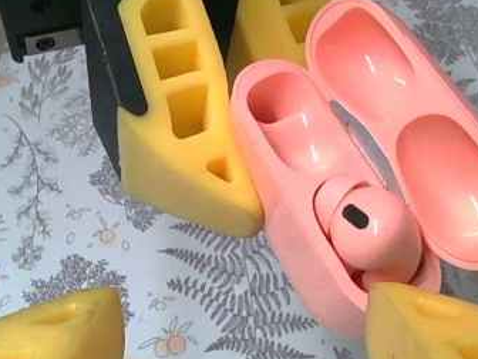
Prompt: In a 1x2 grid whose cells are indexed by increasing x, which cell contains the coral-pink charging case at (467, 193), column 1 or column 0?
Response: Column 1.

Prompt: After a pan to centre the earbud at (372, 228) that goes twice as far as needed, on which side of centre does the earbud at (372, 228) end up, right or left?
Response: Left.

